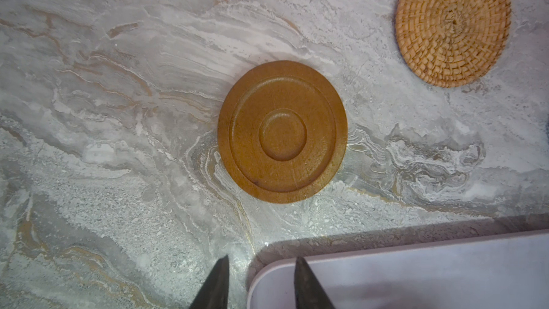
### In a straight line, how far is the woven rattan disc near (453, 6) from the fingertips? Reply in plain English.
Something like 251 mm.

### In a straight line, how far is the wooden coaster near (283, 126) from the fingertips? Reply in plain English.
Something like 108 mm.

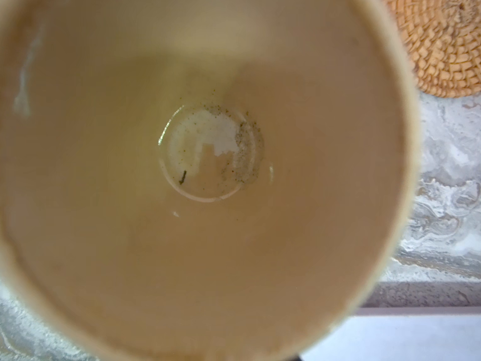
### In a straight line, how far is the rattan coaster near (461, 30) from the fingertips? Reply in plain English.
Something like 206 mm.

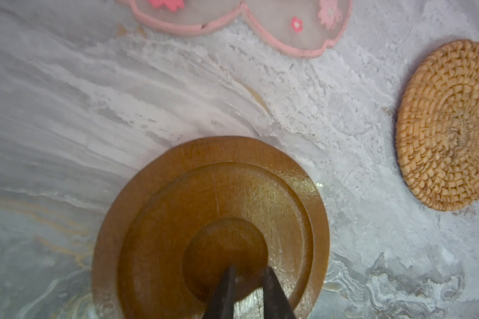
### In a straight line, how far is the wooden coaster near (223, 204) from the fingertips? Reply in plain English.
Something like 37 mm.

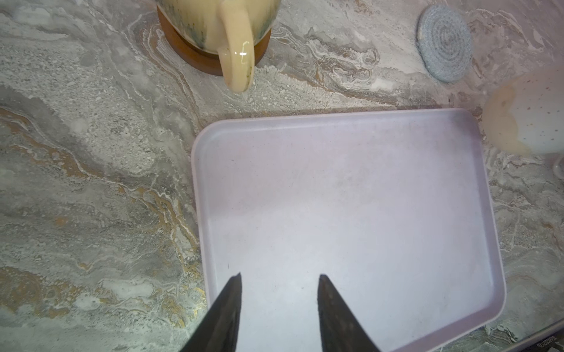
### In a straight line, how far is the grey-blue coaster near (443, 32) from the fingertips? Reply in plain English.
Something like 391 mm.

